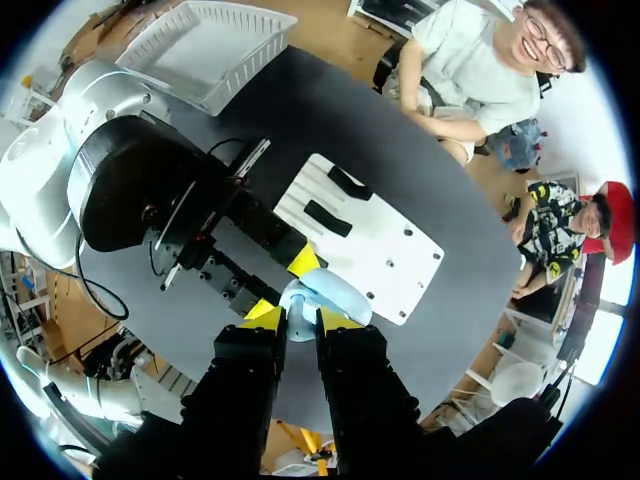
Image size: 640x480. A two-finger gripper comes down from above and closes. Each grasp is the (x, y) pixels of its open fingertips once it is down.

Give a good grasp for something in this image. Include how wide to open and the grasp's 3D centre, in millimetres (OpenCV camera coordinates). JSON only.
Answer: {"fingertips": [[339, 197], [353, 175]], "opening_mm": 42, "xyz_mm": [56, -71, 307]}

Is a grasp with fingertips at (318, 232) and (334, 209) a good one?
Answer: Yes

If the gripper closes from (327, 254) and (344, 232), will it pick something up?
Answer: No

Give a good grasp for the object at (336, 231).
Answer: [[317, 231], [332, 207]]

